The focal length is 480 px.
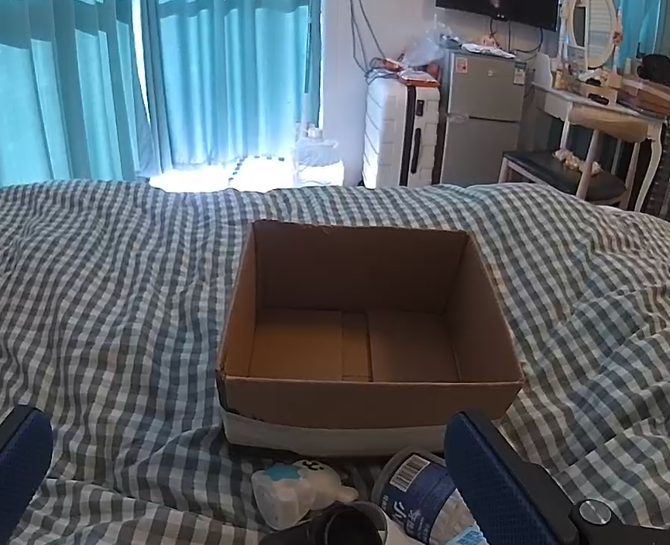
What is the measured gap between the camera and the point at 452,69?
2137mm

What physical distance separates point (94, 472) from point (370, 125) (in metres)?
2.367

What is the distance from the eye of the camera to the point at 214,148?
2.359 meters

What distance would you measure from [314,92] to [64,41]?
1420mm

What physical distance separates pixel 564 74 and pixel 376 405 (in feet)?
8.024

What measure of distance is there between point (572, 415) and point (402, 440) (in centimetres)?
16.7

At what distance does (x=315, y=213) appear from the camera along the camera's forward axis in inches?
26.46

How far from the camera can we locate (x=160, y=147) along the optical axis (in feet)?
7.038

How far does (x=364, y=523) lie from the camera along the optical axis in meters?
0.238

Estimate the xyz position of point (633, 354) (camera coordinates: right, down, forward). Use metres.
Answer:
(0.280, 0.074, 0.372)

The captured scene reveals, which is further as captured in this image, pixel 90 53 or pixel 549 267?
pixel 90 53

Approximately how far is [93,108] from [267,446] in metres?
1.625

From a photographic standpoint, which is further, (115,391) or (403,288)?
(403,288)

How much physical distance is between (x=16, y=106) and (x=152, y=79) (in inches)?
40.40

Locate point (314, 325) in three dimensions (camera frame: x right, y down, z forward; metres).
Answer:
(-0.020, 0.054, 0.484)

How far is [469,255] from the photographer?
0.451 meters

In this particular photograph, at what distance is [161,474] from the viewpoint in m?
0.311

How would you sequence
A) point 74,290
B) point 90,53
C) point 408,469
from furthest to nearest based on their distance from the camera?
1. point 90,53
2. point 74,290
3. point 408,469

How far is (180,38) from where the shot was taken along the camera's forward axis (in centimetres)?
195.8

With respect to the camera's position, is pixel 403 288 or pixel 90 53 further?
pixel 90 53

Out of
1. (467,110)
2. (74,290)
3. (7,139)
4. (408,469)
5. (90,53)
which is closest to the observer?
(408,469)

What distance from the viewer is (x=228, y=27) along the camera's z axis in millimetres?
2074

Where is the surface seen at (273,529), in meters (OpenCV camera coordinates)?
(-0.037, 0.184, 0.302)
